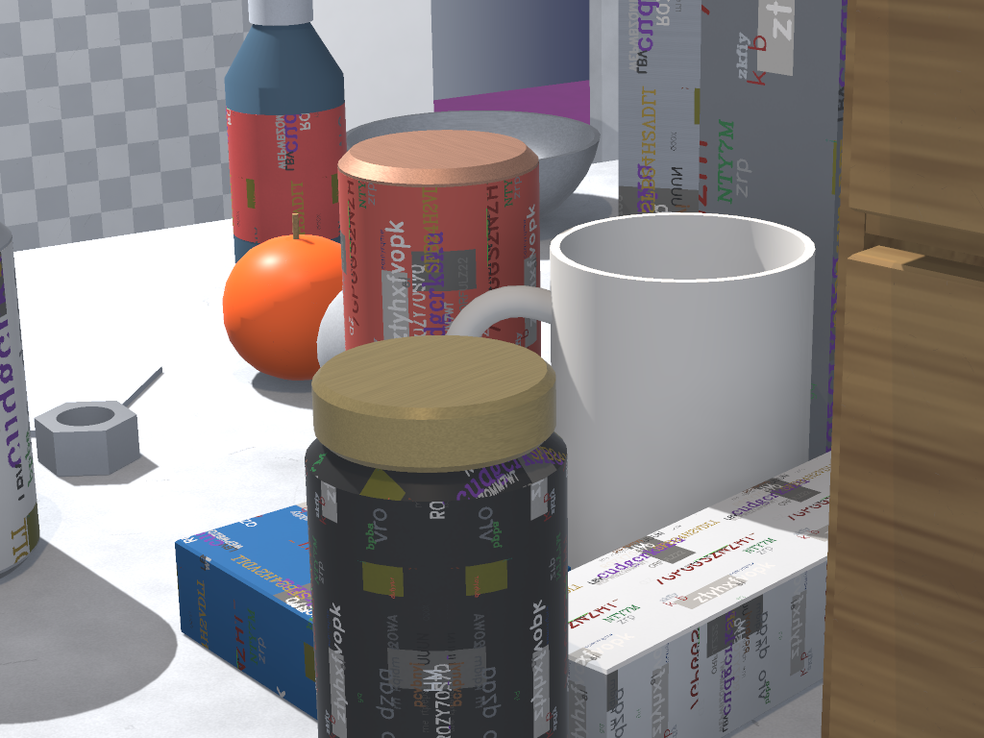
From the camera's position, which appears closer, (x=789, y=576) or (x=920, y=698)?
(x=920, y=698)

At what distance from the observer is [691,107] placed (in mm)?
1013

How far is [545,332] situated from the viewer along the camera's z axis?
0.902 metres

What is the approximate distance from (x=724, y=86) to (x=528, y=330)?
0.105 m

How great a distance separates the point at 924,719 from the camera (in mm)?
494

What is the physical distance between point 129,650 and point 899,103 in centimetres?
28.9

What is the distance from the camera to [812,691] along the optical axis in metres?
0.585

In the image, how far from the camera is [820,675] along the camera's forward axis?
23.18 inches

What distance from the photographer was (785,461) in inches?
25.35

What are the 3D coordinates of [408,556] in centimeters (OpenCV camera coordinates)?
(-1.8, 4.1, 46.0)

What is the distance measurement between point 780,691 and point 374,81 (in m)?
2.029

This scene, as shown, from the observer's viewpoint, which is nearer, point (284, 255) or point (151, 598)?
point (151, 598)

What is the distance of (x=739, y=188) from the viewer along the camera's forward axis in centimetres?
70.6

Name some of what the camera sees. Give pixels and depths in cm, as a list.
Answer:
- nut (86,438): 74.6 cm
- jar (438,542): 45.8 cm

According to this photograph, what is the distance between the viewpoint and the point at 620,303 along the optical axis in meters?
0.620

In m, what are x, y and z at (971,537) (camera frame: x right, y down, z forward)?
(0.108, 0.038, 0.472)

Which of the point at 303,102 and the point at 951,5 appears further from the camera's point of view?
the point at 303,102

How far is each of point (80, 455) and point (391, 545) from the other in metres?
0.314
